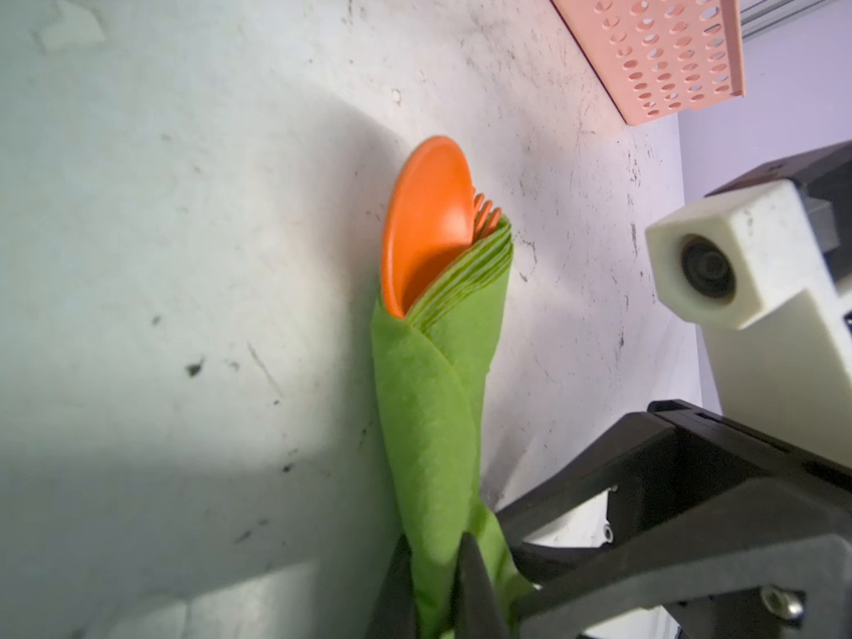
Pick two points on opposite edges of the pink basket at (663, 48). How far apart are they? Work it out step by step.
True span: about 10.4 cm
Opposite edges: (590, 62), (742, 62)
Span in the image = 742 - 590 = 152 px
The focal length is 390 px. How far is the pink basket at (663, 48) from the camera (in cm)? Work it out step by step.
Depth = focal length * true span / span in the image = 390 * 10.4 / 152 = 26.7 cm
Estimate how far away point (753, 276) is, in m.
0.096
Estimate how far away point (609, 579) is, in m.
0.097
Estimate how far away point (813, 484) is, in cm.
10.3
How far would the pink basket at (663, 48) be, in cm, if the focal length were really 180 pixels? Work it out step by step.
Depth = focal length * true span / span in the image = 180 * 10.4 / 152 = 12.3 cm
